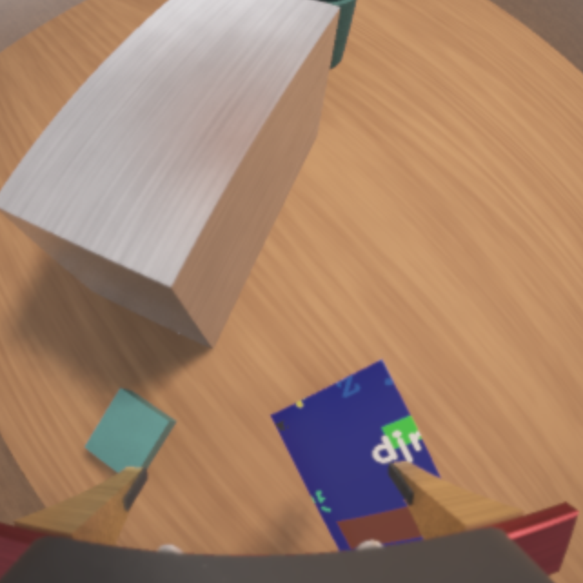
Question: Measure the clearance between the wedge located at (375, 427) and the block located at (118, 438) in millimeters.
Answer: 45 millimetres

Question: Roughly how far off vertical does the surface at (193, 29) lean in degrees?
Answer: 90°

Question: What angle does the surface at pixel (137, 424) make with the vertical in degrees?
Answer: 90°

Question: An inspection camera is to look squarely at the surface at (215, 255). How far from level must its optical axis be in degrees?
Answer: 0°

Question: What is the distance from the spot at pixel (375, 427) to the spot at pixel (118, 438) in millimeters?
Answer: 111 millimetres

